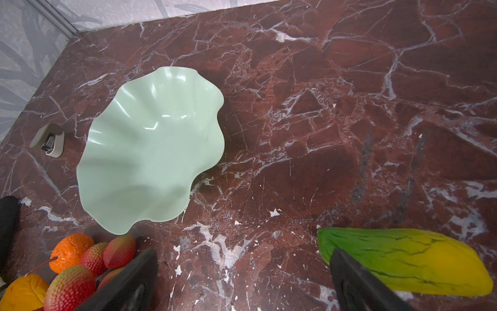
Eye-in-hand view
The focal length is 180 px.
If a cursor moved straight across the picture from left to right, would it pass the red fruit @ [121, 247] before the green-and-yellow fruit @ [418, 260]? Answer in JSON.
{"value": "yes"}
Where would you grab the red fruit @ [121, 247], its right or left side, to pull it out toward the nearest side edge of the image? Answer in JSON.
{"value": "left"}
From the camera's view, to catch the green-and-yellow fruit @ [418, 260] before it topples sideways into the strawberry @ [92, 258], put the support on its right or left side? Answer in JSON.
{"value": "left"}
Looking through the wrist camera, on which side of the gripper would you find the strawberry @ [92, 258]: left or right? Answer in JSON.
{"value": "left"}
